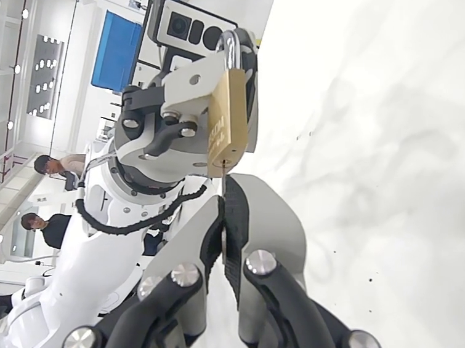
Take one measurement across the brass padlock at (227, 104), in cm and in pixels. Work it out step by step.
True size ≈ 4.2 cm
Edges: (227, 69), (227, 170)
Size in pixels = 170 − 69 = 101 px
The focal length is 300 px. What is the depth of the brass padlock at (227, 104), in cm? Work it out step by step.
Distance = focal length × true size / size in pixels = 300 × 4.2 / 101 = 12.5 cm
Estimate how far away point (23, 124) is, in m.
5.915
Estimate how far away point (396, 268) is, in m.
0.204
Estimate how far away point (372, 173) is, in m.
0.237
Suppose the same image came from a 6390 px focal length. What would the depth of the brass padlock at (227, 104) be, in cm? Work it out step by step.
Distance = focal length × true size / size in pixels = 6390 × 4.2 / 101 = 265.7 cm
